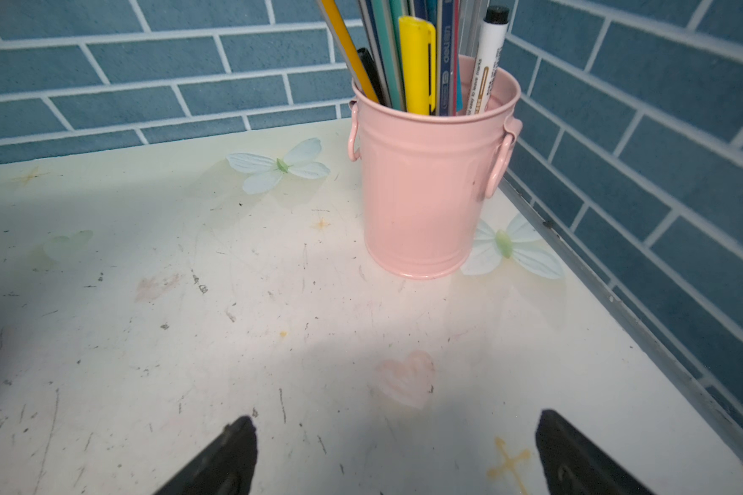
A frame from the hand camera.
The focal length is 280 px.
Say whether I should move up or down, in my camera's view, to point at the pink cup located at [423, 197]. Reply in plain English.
The gripper should go up.
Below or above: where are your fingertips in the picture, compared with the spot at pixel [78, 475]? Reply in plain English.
In the picture, the fingertips are above the spot at pixel [78, 475].
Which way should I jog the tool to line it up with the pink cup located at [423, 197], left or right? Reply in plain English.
It's right for the pink cup located at [423, 197].
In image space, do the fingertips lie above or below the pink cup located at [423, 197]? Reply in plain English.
The fingertips appear below the pink cup located at [423, 197] in the frame.
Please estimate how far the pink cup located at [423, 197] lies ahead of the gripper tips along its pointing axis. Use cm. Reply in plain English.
About 10.7 cm along the axis.
